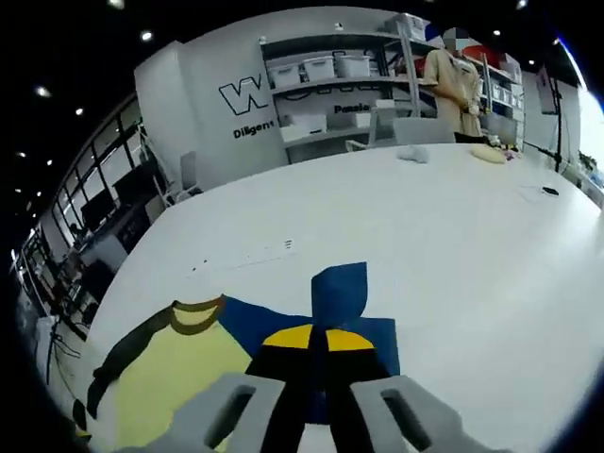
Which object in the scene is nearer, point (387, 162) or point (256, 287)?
point (256, 287)

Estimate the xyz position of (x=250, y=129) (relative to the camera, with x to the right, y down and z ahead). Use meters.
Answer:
(-0.755, -1.304, 2.112)

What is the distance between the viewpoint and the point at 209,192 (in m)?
0.867

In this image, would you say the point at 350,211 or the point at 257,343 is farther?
the point at 350,211

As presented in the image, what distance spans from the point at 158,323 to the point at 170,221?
587mm

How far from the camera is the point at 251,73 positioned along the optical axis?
1.717 metres

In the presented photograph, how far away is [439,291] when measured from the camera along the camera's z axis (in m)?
0.239

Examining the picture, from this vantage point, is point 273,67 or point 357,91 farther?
point 357,91

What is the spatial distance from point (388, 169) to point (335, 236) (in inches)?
15.73

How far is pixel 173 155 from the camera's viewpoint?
5.839 feet

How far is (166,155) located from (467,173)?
2.676 m

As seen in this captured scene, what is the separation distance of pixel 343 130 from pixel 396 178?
1.539 meters

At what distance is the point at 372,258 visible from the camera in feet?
1.065

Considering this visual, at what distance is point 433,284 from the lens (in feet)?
0.824

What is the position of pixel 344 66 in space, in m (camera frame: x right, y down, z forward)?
(0.314, -1.627, 1.376)

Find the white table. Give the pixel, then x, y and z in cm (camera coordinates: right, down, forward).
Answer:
(453,236), at (27.3, 0.1, 31.5)

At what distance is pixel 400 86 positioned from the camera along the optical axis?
189.8 centimetres

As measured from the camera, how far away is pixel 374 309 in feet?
0.816
